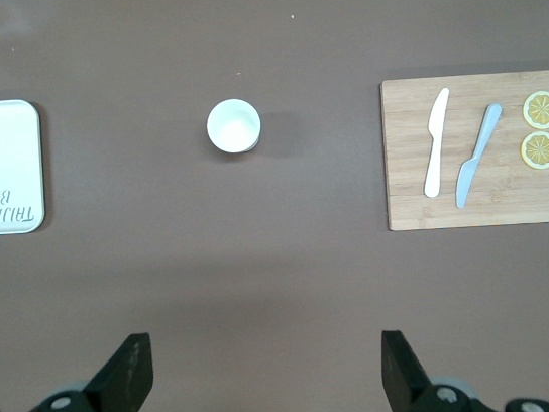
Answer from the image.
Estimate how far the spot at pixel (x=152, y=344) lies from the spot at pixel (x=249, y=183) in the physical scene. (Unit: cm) 31.1 cm
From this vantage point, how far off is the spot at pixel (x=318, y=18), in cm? 62.2 cm
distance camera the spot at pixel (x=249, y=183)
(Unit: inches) 25.1 in
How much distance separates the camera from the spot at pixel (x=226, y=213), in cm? 64.2 cm
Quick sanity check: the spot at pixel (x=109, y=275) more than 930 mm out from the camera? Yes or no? No
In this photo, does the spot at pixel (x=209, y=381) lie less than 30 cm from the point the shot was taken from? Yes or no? No
